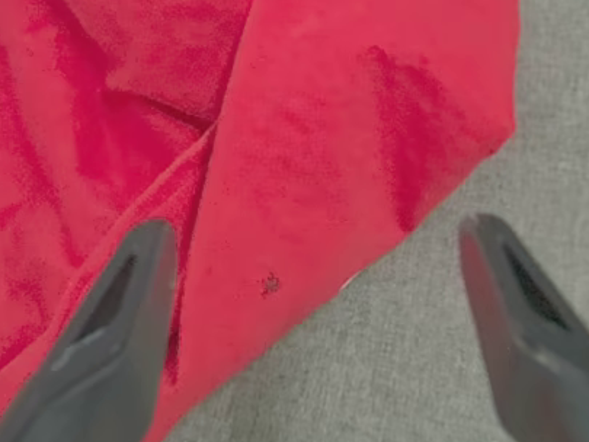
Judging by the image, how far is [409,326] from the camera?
214 millimetres

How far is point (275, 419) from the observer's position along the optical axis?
20.6cm

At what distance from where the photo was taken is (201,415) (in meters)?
0.208

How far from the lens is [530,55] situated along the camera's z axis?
0.840ft

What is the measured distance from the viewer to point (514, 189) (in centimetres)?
23.2

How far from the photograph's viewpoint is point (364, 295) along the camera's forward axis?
0.719ft

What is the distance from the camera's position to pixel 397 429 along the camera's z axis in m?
0.202
